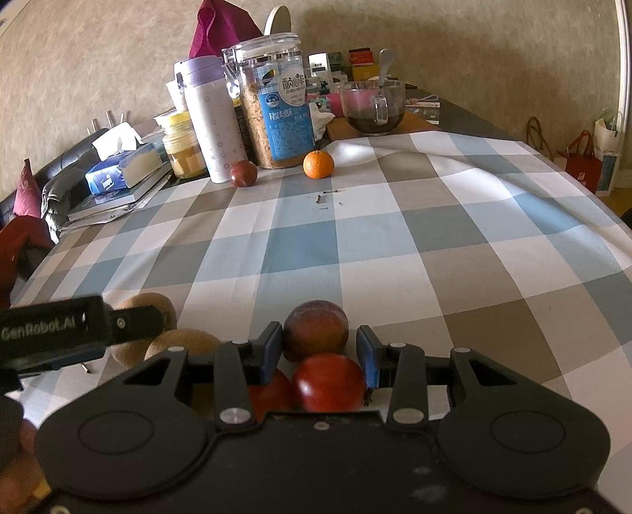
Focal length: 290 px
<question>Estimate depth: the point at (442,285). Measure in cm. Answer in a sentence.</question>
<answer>The point at (442,285) is at a depth of 19.4 cm.</answer>
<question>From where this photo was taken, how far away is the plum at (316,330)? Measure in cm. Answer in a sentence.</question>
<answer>Along the camera's viewing axis, the plum at (316,330) is 13.3 cm out.</answer>
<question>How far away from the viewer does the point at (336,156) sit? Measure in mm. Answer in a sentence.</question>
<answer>The point at (336,156) sits 389 mm from the camera.</answer>
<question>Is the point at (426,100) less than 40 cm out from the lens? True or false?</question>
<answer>False</answer>
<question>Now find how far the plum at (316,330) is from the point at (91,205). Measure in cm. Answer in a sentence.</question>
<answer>The point at (91,205) and the plum at (316,330) are 57.0 cm apart.</answer>
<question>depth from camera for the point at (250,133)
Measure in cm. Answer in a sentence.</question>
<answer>From where the picture was taken, the point at (250,133) is about 38.7 cm away.</answer>
